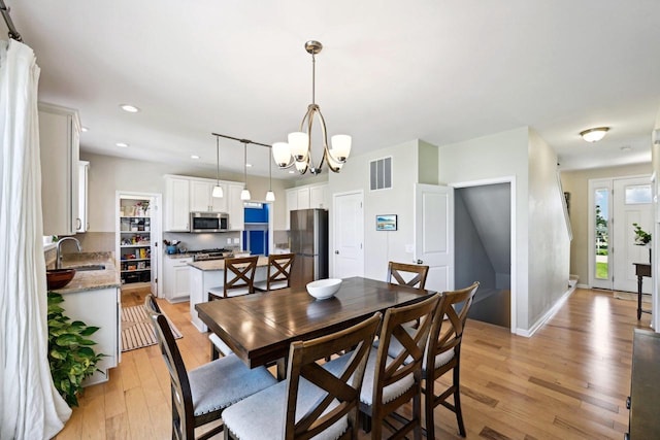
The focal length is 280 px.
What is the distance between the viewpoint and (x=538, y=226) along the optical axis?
12.4ft

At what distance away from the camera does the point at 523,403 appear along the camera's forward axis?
2182 mm

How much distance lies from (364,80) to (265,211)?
5.20m

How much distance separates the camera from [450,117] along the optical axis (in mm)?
3227

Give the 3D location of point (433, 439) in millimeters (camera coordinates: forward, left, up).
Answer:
(1651, -607, -1286)

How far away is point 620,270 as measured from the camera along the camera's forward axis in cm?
570

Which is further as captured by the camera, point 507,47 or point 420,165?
point 420,165

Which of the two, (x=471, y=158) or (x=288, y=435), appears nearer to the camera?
(x=288, y=435)

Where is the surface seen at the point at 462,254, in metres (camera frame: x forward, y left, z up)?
(4.75, -2.23, -0.57)

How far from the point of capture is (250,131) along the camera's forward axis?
12.0 feet

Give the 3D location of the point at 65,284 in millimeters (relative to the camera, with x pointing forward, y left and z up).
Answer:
(2383, 2235, -549)

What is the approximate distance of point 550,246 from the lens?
4.24 metres

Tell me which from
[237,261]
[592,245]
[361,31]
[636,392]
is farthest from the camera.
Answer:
[592,245]

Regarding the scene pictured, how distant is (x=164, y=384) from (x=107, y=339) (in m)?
0.66

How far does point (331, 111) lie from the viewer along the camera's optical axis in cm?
306

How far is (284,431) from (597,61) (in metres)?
3.13

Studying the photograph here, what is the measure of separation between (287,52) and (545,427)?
3.16 m

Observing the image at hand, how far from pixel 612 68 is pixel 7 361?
15.1 ft

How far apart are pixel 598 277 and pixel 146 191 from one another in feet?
30.6

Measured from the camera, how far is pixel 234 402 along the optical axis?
4.63ft

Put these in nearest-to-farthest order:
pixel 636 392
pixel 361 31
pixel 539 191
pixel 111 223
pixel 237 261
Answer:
pixel 636 392
pixel 361 31
pixel 237 261
pixel 539 191
pixel 111 223

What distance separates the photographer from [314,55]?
6.60ft

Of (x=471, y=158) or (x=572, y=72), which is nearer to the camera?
(x=572, y=72)
